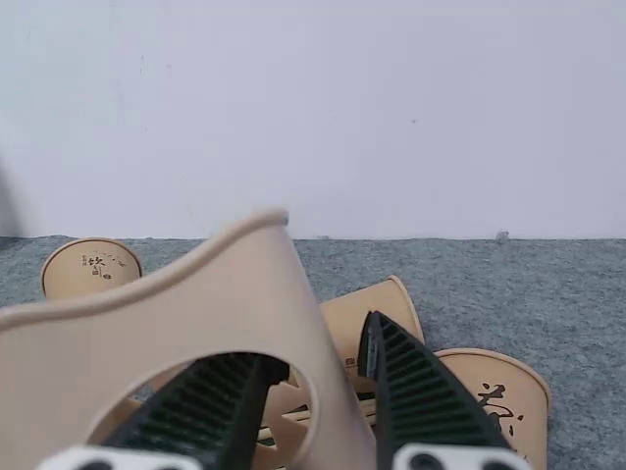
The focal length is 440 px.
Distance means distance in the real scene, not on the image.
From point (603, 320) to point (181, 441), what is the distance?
403 millimetres

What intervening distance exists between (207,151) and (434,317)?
0.28 m

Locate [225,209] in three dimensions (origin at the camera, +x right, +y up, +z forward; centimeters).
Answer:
(-9.8, 2.8, 49.5)

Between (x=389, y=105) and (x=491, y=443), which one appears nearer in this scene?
(x=491, y=443)

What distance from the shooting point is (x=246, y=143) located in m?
0.46

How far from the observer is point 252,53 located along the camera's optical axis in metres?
0.42

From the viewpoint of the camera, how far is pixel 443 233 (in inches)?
19.88

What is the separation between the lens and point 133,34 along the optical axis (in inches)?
16.45

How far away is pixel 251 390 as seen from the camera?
0.10 meters

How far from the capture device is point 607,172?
1.512 ft

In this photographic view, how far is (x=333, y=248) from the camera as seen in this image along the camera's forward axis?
49.9cm

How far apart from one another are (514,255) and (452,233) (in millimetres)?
69

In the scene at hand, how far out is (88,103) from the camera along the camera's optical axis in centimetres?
45.1

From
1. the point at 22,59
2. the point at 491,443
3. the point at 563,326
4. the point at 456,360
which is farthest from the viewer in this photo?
the point at 22,59

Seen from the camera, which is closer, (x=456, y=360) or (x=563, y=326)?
(x=456, y=360)

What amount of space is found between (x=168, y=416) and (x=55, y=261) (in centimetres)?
30.0

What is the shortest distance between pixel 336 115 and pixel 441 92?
105 millimetres

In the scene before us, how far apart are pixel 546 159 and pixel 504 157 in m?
0.04

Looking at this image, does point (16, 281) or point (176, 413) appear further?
point (16, 281)

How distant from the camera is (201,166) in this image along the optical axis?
474mm

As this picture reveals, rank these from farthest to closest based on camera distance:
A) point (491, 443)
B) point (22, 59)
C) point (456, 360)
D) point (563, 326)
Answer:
point (22, 59) → point (563, 326) → point (456, 360) → point (491, 443)

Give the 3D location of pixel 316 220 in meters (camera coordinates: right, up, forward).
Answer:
(0.004, 0.017, 0.501)

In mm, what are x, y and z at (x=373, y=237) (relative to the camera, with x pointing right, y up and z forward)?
(70, -3, 512)
